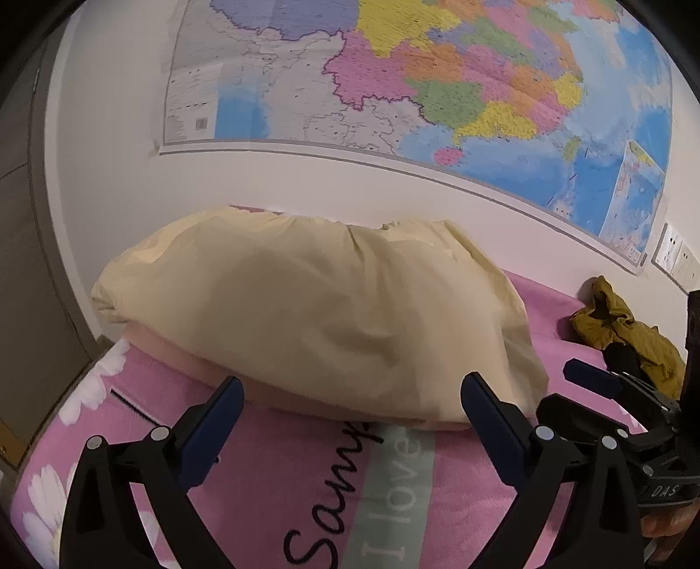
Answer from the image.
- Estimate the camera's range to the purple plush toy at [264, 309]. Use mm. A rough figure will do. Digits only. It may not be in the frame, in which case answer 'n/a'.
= n/a
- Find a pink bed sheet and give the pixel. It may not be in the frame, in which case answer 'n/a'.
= [271, 482]
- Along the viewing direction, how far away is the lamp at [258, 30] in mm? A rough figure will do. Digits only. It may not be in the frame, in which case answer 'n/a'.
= n/a
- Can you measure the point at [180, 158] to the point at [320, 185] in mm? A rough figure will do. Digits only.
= 293
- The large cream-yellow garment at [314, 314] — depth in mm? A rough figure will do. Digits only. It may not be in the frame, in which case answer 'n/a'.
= 165
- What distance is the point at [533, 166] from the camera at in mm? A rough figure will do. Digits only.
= 271
